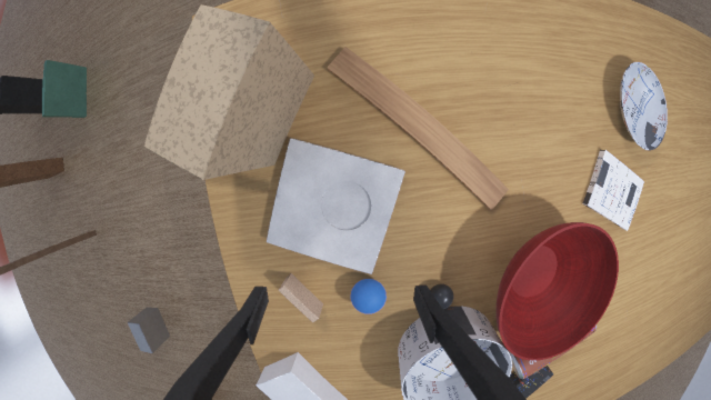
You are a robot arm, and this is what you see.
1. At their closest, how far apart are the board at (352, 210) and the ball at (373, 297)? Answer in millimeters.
6
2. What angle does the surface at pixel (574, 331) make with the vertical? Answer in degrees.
16
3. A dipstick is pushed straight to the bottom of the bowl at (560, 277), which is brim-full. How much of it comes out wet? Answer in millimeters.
76
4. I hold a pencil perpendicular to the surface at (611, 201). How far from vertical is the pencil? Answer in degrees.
0
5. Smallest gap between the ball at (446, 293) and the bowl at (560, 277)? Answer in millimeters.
51
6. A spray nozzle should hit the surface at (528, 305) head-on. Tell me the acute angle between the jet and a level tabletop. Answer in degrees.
45
